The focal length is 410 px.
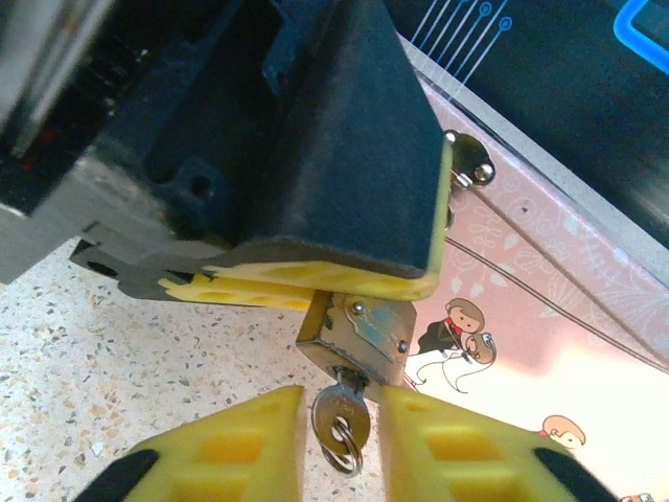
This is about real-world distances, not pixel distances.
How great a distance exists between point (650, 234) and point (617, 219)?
95mm

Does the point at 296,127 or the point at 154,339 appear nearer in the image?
the point at 296,127

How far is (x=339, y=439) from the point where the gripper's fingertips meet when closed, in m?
0.007

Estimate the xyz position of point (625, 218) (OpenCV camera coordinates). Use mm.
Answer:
(383, -49, 535)

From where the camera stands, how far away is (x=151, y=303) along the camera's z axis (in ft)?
0.623

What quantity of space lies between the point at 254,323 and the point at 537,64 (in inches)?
22.72

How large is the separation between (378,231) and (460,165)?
81mm

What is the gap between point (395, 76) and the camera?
7.7cm

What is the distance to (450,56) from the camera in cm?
63.9

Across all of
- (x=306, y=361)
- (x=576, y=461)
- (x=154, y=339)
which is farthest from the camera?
(x=306, y=361)

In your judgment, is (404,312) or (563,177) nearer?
(404,312)

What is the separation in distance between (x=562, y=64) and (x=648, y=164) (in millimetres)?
177

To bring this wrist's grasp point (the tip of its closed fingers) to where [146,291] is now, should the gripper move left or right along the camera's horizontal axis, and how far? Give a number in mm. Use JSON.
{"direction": "left", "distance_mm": 38}

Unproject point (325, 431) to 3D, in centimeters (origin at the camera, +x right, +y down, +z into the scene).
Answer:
(-0.2, 3.8, 8.9)

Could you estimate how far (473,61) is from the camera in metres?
0.622

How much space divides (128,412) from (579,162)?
2.110ft

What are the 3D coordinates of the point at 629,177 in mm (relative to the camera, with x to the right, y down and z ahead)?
(406, -108, 559)

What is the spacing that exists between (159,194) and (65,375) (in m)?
0.151

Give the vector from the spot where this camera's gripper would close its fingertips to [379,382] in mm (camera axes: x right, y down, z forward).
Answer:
(9, -6, 1)

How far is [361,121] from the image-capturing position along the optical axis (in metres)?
0.065

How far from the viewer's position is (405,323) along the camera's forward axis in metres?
0.104

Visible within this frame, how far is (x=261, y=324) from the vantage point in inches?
8.18

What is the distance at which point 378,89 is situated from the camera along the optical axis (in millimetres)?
72

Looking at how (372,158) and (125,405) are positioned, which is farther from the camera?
(125,405)

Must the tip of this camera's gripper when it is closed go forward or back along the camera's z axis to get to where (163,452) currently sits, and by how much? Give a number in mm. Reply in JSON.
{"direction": "back", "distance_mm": 29}

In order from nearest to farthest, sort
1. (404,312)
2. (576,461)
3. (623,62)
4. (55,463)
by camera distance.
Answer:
(576,461) → (404,312) → (55,463) → (623,62)

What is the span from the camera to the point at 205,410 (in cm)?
17.1
